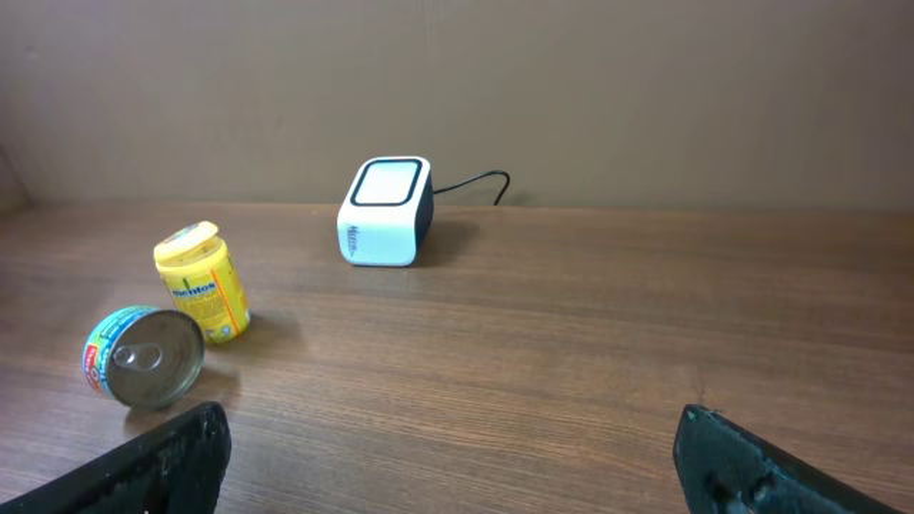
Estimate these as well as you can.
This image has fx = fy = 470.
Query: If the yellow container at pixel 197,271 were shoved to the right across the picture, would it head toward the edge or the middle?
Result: the middle
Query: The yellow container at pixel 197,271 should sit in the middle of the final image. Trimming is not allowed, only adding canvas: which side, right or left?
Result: left
